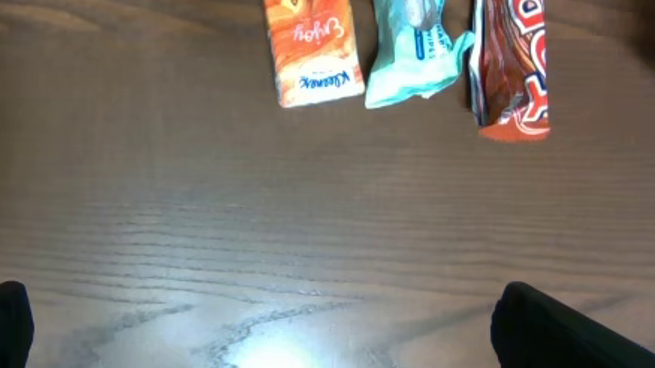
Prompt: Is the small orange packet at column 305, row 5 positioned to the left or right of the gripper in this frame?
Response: Right, I think.

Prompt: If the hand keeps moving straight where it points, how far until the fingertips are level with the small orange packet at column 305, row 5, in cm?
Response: Approximately 23.0 cm.

